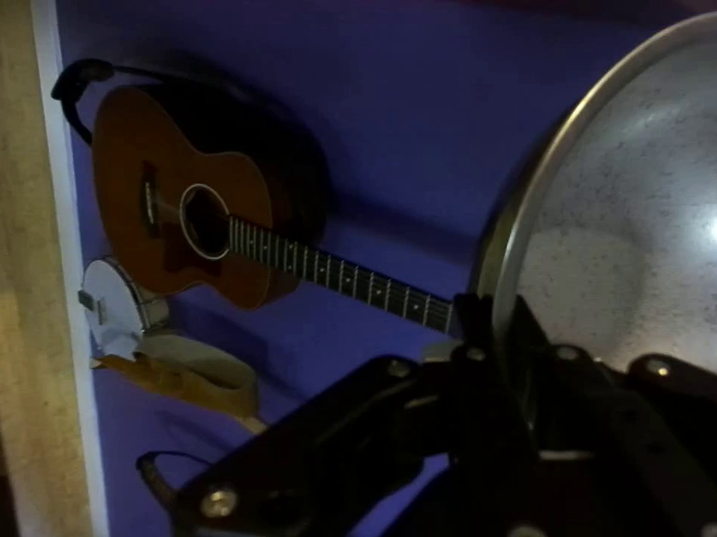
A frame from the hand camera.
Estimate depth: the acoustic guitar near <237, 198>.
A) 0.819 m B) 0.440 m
A)

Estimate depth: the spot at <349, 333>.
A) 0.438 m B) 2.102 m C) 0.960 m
C)

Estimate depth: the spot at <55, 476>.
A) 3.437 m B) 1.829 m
B)

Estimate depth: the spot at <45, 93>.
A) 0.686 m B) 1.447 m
B)

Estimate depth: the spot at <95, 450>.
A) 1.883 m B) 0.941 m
A)

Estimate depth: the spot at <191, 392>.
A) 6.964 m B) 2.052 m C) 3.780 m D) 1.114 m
D)

